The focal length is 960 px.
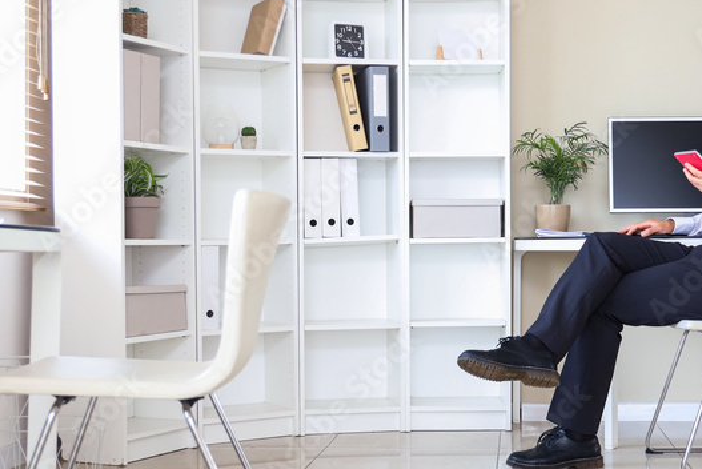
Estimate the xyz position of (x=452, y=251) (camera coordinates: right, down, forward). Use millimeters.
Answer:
(419, 68, 3932)

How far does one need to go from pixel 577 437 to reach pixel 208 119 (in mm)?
1819

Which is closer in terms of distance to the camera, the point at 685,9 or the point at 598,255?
the point at 598,255

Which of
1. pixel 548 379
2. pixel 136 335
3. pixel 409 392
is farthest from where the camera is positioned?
pixel 409 392

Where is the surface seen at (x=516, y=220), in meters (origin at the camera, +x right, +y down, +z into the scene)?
(0.69, -0.06, 3.96)

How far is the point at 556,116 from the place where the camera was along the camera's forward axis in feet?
12.9

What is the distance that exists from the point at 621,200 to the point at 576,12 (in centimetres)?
82

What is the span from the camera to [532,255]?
393 cm

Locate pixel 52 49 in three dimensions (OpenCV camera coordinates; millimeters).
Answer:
(-1004, -623, 3302)

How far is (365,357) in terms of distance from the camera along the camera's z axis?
3939mm

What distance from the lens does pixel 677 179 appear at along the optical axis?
3.76m

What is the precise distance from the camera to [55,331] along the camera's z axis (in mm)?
2125

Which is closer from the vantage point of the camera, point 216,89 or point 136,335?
point 136,335

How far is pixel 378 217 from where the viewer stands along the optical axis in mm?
3929

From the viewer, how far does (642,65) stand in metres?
3.91

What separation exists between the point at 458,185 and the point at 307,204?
2.19 ft

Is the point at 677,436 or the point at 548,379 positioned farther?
the point at 677,436

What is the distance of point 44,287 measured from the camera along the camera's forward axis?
6.93ft

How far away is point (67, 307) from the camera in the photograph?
3.22m

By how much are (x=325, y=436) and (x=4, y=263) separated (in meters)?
1.31

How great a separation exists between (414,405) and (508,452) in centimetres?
53

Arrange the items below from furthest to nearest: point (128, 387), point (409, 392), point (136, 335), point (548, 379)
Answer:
point (409, 392) > point (136, 335) > point (548, 379) > point (128, 387)

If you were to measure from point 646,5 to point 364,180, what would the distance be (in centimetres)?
138
